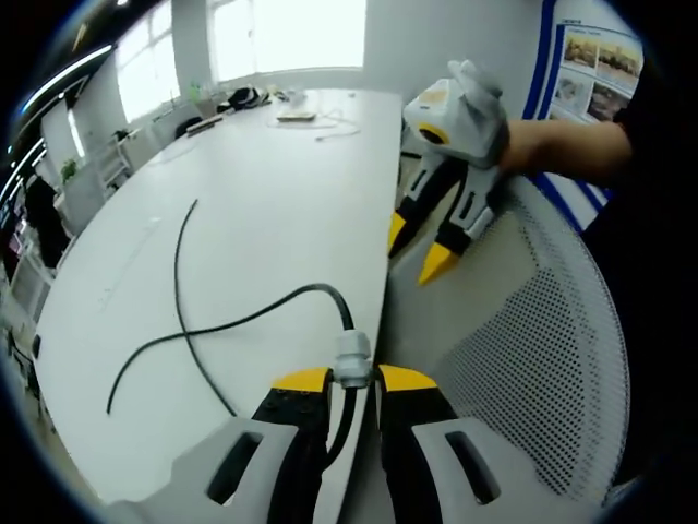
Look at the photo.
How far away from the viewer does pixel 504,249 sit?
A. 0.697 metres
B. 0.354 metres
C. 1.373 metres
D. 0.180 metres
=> D. 0.180 metres
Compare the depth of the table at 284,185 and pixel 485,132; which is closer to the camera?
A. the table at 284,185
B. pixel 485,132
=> B. pixel 485,132
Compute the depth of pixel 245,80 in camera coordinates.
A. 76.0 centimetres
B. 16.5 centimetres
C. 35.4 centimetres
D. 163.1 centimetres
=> D. 163.1 centimetres
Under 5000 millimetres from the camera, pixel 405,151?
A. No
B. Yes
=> B. Yes
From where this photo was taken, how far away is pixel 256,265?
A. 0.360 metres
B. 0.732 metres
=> A. 0.360 metres
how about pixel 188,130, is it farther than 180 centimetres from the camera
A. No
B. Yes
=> A. No
